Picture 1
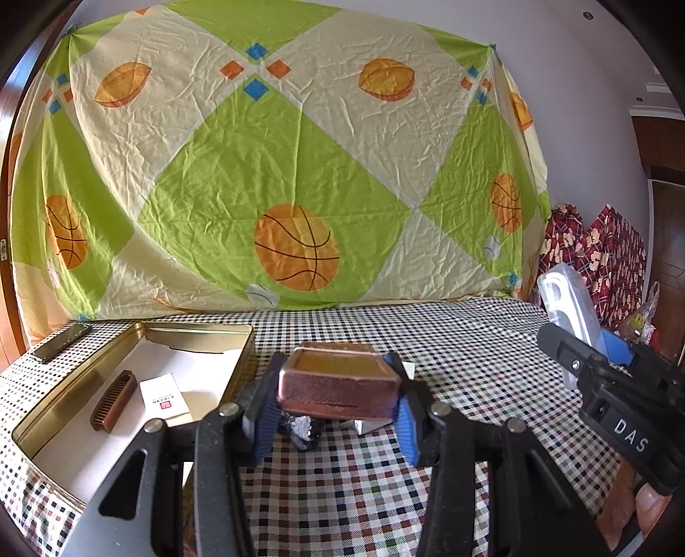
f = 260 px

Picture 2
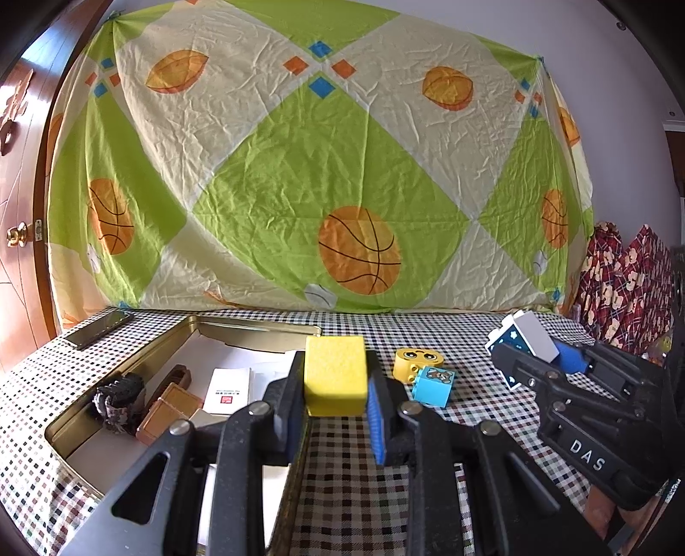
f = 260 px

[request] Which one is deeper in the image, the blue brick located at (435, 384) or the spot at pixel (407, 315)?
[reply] the spot at pixel (407, 315)
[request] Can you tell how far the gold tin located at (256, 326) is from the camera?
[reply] 33.6 cm
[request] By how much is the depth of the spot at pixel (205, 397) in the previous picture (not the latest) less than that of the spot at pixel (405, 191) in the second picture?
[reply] 20.8 cm
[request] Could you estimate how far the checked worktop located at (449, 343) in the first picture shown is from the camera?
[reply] 39.2 cm
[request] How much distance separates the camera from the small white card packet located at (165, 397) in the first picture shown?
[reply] 19.7 cm
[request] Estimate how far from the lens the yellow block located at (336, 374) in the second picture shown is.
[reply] 9.6 cm
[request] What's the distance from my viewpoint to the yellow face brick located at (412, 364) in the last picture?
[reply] 29.3 cm
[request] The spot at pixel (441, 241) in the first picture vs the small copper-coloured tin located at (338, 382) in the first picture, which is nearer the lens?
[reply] the small copper-coloured tin located at (338, 382) in the first picture
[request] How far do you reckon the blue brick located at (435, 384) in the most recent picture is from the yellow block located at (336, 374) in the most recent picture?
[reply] 20.0 cm
